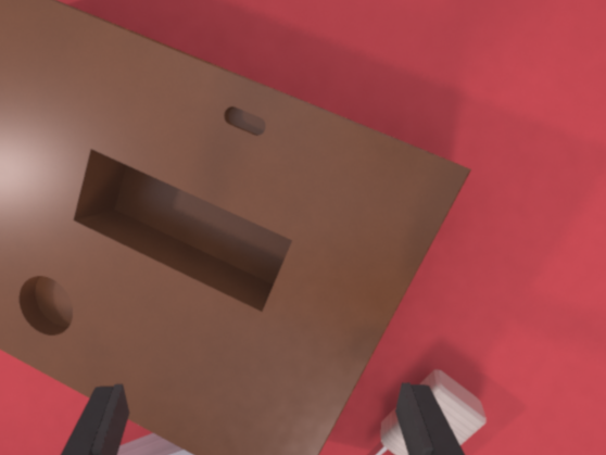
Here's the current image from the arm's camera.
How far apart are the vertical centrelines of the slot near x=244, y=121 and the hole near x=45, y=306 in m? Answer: 0.107 metres
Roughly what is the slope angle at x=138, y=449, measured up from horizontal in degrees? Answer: 90°
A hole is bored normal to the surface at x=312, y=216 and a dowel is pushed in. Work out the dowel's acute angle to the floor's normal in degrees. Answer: 0°
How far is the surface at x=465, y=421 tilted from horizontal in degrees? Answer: 0°
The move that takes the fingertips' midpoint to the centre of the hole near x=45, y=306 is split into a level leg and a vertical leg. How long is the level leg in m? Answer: 0.098 metres
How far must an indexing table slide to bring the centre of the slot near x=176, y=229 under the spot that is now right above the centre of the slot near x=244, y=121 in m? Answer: 0.043 metres
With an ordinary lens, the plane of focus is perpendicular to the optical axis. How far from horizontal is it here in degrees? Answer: 15°
